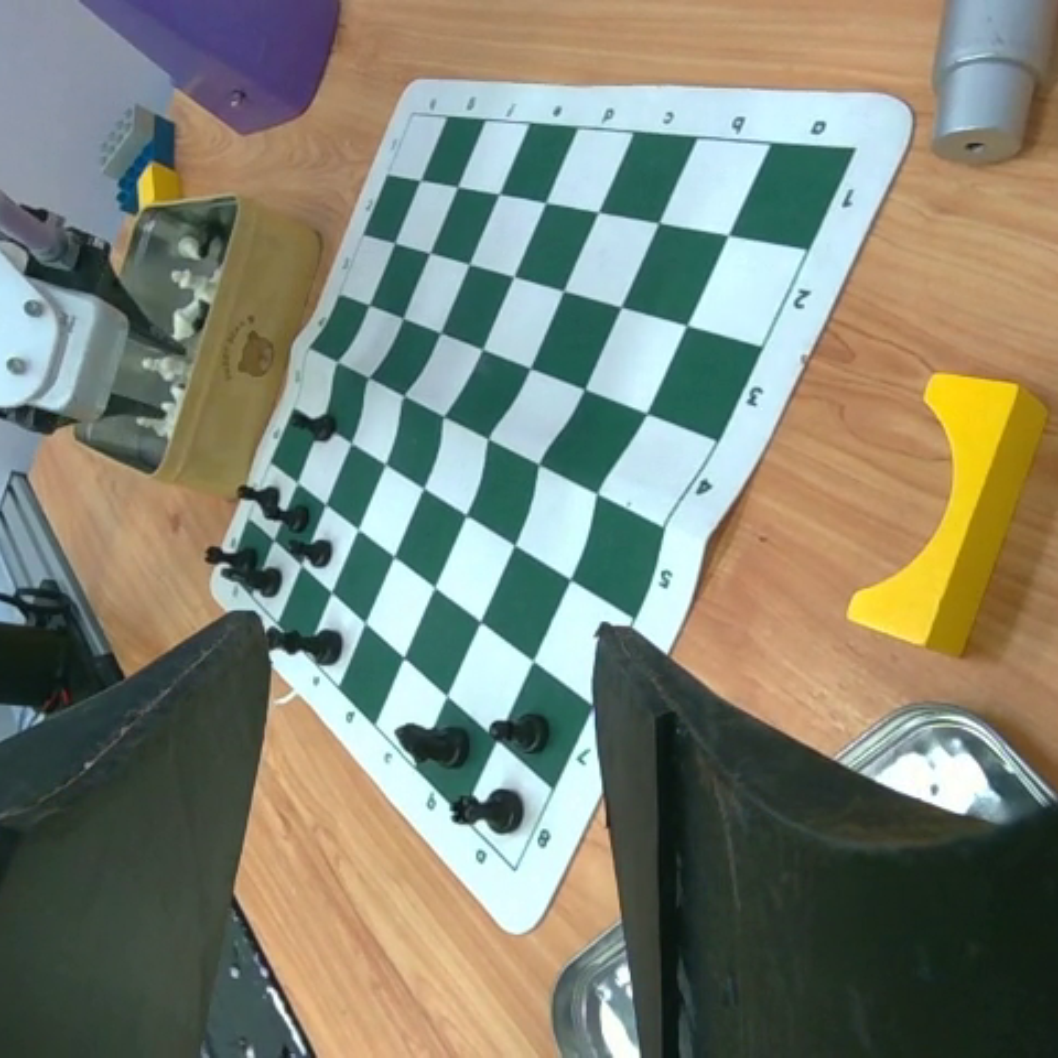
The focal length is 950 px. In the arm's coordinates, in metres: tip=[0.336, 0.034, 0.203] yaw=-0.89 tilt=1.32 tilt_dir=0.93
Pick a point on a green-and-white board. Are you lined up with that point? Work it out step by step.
Green-and-white board: at (600, 247)
Spot straight below the gripper: (881, 733)
Gap right in the image ≈ -0.093 m
Gap up in the image ≈ 0.217 m
Image right, in the arm's axes = (cos(yaw), sin(yaw)) = (cos(-0.89), sin(-0.89)) = (0.629, -0.777)
Image up, in the arm's axes = (-sin(yaw), cos(yaw)) = (0.777, 0.629)
Move = gap right × image right + gap up × image up = -0.093 × (0.629, -0.777) + 0.217 × (0.777, 0.629) = (0.110, 0.209) m
Target = tip + move = (0.336, 0.034) + (0.110, 0.209) = (0.446, 0.243) m
Length of the move = √(0.110² + 0.209²) = 0.236 m
Lined up (within 0.02 m)? 0.236 ≥ 0.02, so no
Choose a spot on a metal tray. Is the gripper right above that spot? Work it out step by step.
Metal tray: at (931, 750)
Spot straight below the gripper: (881, 733)
Gap right in the image ≈ 0.010 m
Gap up in the image ≈ -0.005 m
Image right, in the arm's axes = (cos(yaw), sin(yaw)) = (cos(-0.89), sin(-0.89)) = (0.629, -0.777)
Image up, in the arm's axes = (-sin(yaw), cos(yaw)) = (0.777, 0.629)
Move = gap right × image right + gap up × image up = 0.010 × (0.629, -0.777) + (-0.005) × (0.777, 0.629) = (0.002, -0.011) m
Target = tip + move = (0.336, 0.034) + (0.002, -0.011) = (0.338, 0.023) m
Length of the move = √(0.002² + (-0.011)²) = 0.011 m
Lined up (within 0.02 m)? 0.011 < 0.02, so yes
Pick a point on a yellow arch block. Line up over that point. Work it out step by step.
Yellow arch block: at (918, 607)
Spot straight below the gripper: (881, 733)
Gap right in the image ≈ 0.020 m
Gap up in the image ≈ 0.030 m
Image right, in the arm's axes = (cos(yaw), sin(yaw)) = (cos(-0.89), sin(-0.89)) = (0.629, -0.777)
Image up, in the arm's axes = (-sin(yaw), cos(yaw)) = (0.777, 0.629)
Move = gap right × image right + gap up × image up = 0.020 × (0.629, -0.777) + 0.030 × (0.777, 0.629) = (0.036, 0.003) m
Target = tip + move = (0.336, 0.034) + (0.036, 0.003) = (0.372, 0.037) m
Length of the move = √(0.036² + 0.003²) = 0.036 m
Already lined up (within 0.02 m)? 0.036 ≥ 0.02, so no
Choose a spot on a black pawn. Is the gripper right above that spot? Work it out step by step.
Black pawn: at (503, 810)
Spot straight below the gripper: (881, 733)
Gap right in the image ≈ -0.156 m
Gap up in the image ≈ -0.014 m
Image right, in the arm's axes = (cos(yaw), sin(yaw)) = (cos(-0.89), sin(-0.89)) = (0.629, -0.777)
Image up, in the arm's axes = (-sin(yaw), cos(yaw)) = (0.777, 0.629)
Move = gap right × image right + gap up × image up = -0.156 × (0.629, -0.777) + (-0.014) × (0.777, 0.629) = (-0.109, 0.112) m
Target = tip + move = (0.336, 0.034) + (-0.109, 0.112) = (0.227, 0.146) m
Length of the move = √((-0.109)² + 0.112²) = 0.156 m
Lined up (within 0.02 m)? 0.156 ≥ 0.02, so no
